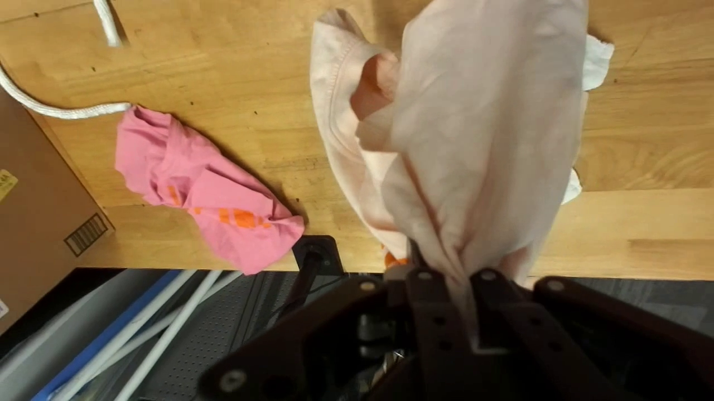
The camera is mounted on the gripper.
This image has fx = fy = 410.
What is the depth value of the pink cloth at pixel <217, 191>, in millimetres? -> 592
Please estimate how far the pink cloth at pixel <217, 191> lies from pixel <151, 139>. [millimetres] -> 119
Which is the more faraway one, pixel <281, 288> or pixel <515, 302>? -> pixel <281, 288>
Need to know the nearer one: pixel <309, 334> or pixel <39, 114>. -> pixel <309, 334>
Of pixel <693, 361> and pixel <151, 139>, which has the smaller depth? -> pixel <693, 361>
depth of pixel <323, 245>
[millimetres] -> 652
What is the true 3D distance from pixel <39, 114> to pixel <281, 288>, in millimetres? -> 999
